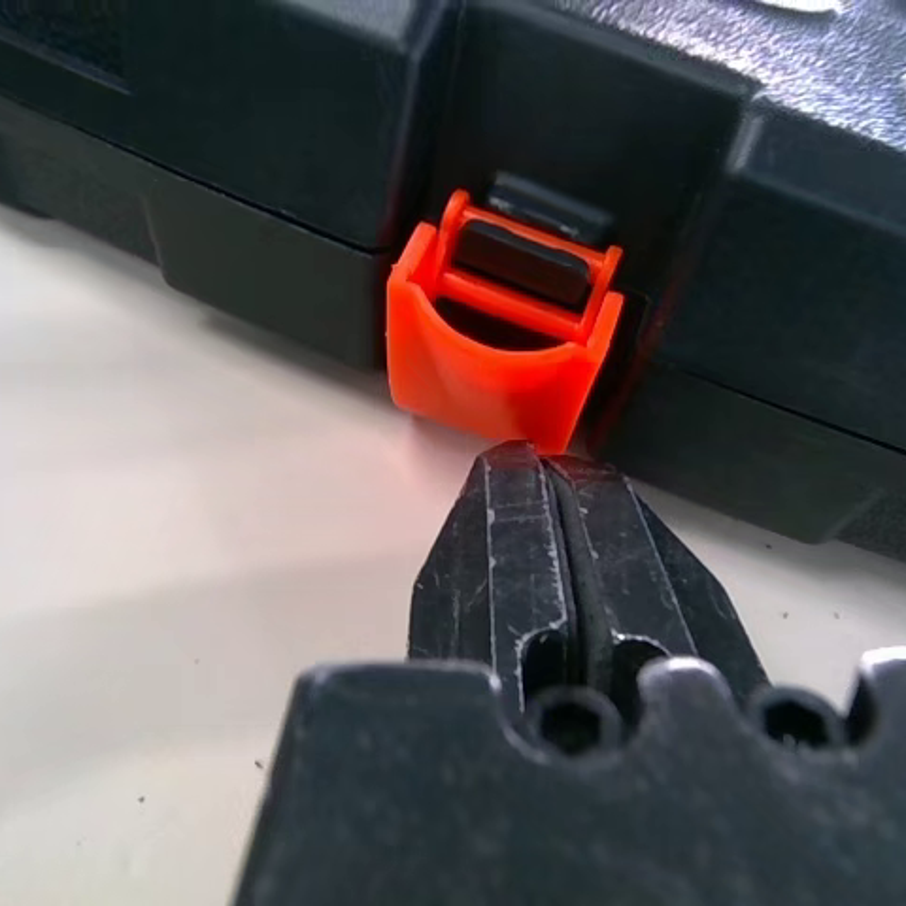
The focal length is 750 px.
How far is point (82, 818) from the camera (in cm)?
8.2
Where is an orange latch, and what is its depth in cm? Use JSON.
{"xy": [482, 382], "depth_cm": 9.5}
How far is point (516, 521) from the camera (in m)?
0.076
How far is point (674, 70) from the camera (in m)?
0.084
